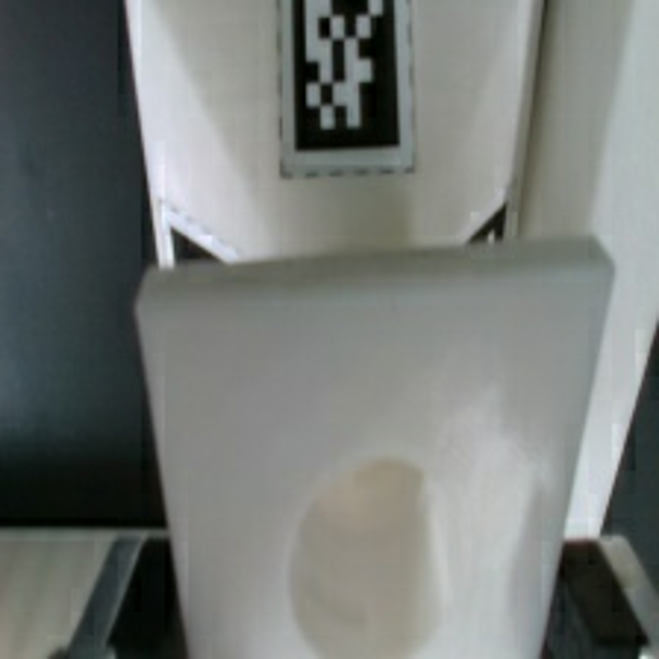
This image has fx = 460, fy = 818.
1. Of the surface at [569, 54] and the surface at [45, 245], which sits deeper in the scene?
surface at [45, 245]
2. What's the z-distance of the surface at [125, 75] from the camera in centimetres?
10.6
3. Which object, the surface at [66, 45] or the surface at [51, 383], has more distance to the camera?
surface at [51, 383]
4. the depth at the surface at [110, 295] in centimetres?
12.1
5. How far into the scene is the surface at [77, 177], counting from the camera in centimetres?
11.2
6. Straight-line distance, the surface at [45, 245] to the surface at [66, 45] in centimetres?
3.0
